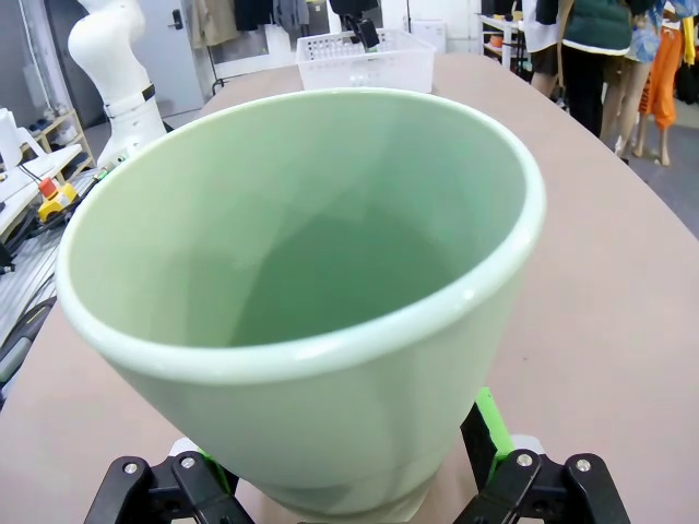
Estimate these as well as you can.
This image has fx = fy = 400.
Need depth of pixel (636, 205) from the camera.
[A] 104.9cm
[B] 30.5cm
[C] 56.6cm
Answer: B
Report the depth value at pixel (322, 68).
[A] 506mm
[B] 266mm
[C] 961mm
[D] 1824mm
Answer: A
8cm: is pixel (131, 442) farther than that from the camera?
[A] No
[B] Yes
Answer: B
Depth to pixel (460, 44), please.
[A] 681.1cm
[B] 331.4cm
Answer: B
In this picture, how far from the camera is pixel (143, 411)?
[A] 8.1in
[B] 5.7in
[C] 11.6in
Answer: A
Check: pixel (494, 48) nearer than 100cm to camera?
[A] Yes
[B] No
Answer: B
